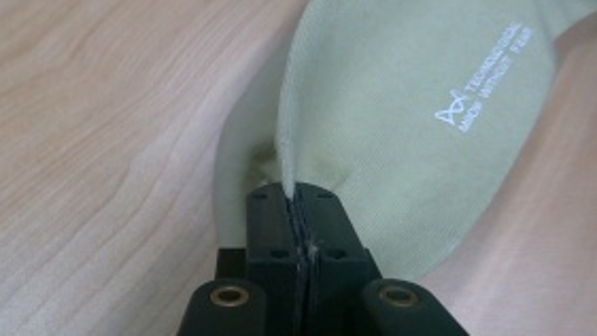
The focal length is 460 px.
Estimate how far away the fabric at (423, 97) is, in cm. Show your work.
Real size ≈ 7.3 cm
Edges: (300, 19), (516, 155)
Size in pixels = √((516 - 300)² + (155 - 19)²) = 255 px
Distance = focal length · real size / size in pixels = 460 · 7.3 / 255 = 13.2 cm
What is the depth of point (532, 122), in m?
0.14
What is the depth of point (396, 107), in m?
0.13
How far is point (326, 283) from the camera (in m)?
0.08
